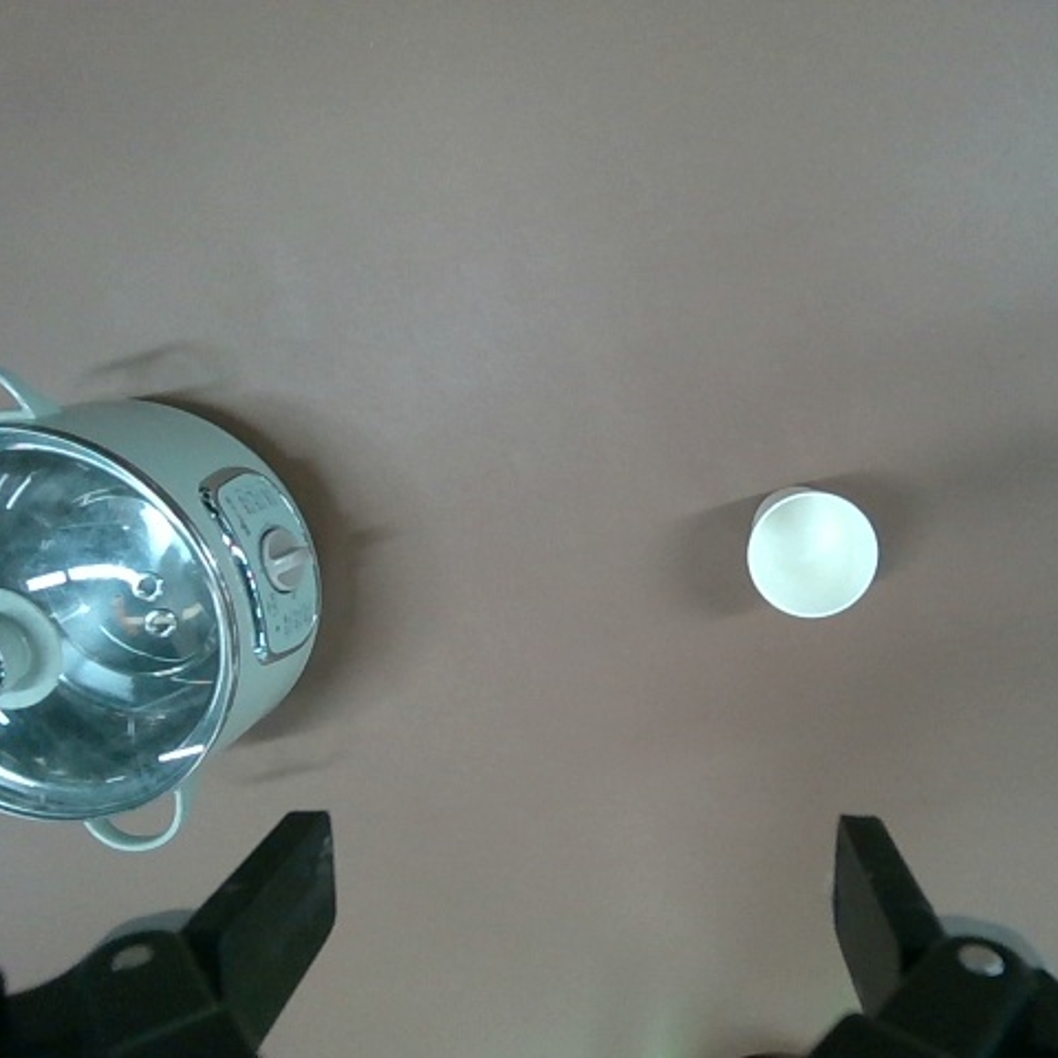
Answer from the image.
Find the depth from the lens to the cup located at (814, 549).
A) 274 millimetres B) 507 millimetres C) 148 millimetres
B) 507 millimetres

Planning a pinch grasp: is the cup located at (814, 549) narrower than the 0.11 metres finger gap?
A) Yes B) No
A) Yes

